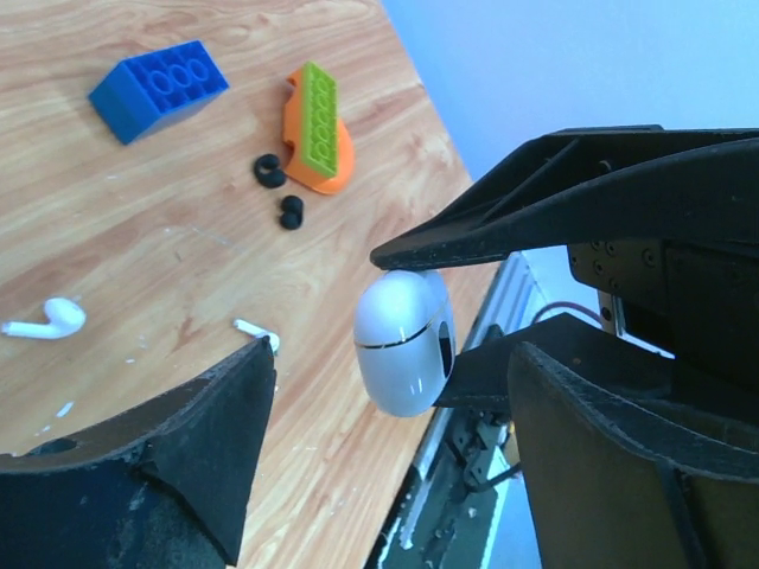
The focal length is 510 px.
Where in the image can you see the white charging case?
(403, 356)
